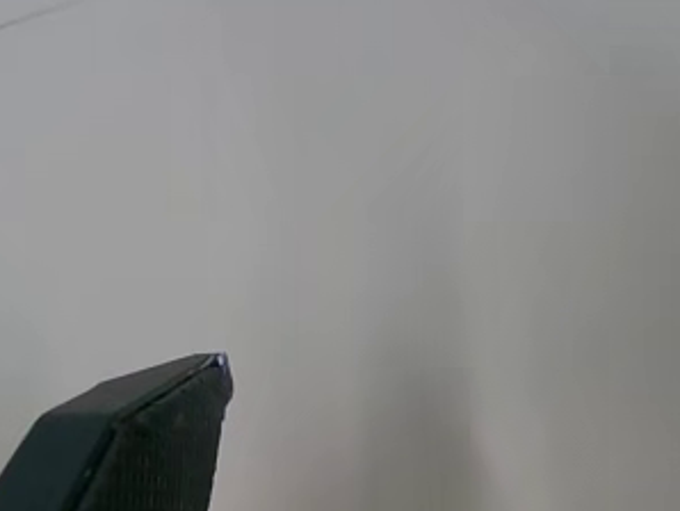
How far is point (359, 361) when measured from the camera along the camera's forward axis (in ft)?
0.595

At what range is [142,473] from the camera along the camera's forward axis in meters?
0.076

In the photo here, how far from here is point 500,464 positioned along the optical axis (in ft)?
0.533

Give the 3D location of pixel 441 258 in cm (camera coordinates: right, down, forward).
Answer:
(2.3, 0.1, 19.9)

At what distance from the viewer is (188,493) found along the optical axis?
88mm

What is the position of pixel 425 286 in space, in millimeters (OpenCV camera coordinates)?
(19, 7, 194)

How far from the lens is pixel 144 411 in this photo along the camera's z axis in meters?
0.079

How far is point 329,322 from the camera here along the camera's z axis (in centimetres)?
18.9

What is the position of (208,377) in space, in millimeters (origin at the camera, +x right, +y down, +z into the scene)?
(-14, 13, 99)

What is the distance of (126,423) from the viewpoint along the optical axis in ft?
0.249

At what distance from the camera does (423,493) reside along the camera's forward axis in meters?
0.159

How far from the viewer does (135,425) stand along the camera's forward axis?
0.253 ft
